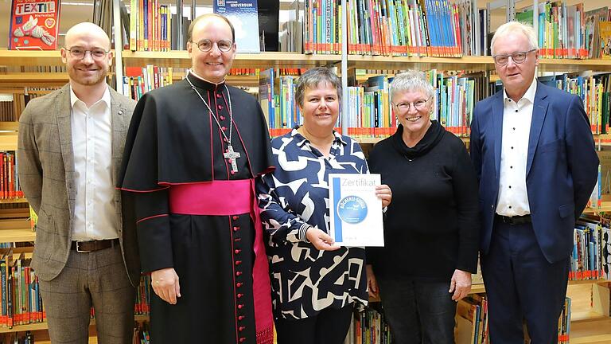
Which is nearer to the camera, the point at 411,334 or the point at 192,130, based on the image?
the point at 192,130

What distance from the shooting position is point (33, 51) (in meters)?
2.94

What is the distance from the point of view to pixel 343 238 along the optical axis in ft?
7.81

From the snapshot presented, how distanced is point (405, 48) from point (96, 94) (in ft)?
6.15

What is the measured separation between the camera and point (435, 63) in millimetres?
3453

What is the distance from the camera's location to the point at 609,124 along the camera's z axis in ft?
12.2

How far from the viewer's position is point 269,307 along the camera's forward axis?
2.40 meters

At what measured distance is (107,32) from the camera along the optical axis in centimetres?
308

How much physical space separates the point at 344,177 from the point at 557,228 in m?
1.05

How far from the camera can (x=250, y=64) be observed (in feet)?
11.0

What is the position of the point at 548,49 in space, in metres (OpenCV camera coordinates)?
(1.61, -0.81, 3.58)

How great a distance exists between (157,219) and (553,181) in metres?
1.79

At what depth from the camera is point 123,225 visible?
7.61 feet

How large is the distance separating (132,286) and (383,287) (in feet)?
3.99

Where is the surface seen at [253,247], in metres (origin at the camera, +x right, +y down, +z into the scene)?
(-0.22, 0.32, 2.31)

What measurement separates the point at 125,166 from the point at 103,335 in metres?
0.78

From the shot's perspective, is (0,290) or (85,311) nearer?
(85,311)

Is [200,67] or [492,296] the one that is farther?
[492,296]

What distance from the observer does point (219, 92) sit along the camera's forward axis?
7.54ft

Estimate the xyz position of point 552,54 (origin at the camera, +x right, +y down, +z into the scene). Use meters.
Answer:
(1.65, -0.78, 3.59)

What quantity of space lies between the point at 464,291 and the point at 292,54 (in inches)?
64.2
